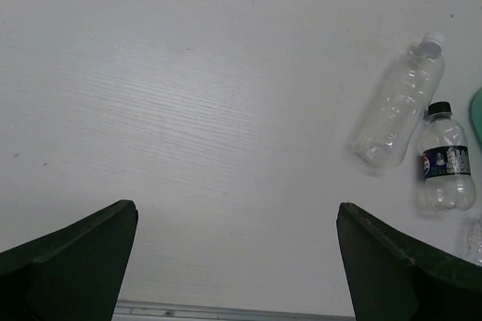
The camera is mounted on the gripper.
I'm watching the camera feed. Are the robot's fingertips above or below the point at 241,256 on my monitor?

above

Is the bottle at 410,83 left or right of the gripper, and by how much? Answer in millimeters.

right by 219

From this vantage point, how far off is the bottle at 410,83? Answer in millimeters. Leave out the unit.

481

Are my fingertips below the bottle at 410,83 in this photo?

yes

